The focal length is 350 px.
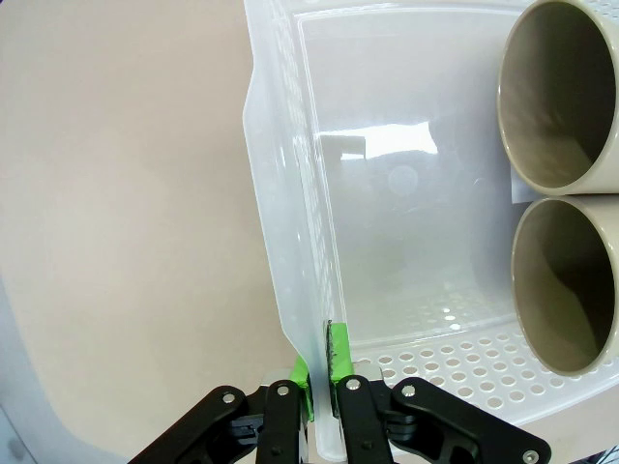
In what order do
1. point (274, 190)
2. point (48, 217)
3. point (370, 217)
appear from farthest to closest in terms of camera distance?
point (48, 217) → point (370, 217) → point (274, 190)

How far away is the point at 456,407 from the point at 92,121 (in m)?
0.297

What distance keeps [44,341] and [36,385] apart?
0.341ft

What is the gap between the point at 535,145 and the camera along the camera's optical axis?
0.170 meters

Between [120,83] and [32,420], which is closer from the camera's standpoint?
[120,83]

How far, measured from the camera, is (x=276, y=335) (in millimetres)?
241

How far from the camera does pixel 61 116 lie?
23.9cm

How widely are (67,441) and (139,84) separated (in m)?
0.477

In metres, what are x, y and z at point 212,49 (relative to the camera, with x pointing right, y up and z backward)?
(-0.064, 0.125, -0.205)

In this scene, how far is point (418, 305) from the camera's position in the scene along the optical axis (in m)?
0.219

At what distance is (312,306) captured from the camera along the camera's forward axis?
0.372 feet

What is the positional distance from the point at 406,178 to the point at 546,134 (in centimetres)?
9.4

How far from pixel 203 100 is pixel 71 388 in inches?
13.85

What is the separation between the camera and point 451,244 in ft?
0.681

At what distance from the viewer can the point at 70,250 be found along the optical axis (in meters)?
0.266

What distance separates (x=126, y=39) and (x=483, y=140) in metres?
0.265

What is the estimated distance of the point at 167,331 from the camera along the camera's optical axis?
259mm

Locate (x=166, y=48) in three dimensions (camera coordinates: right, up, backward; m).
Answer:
(-0.101, 0.134, -0.210)

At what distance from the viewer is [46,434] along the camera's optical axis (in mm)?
364

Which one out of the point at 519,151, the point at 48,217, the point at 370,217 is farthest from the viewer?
the point at 48,217

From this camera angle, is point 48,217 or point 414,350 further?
point 48,217

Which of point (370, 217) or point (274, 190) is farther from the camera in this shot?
point (370, 217)

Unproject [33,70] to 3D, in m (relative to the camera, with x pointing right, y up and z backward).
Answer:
(-0.268, 0.162, -0.235)
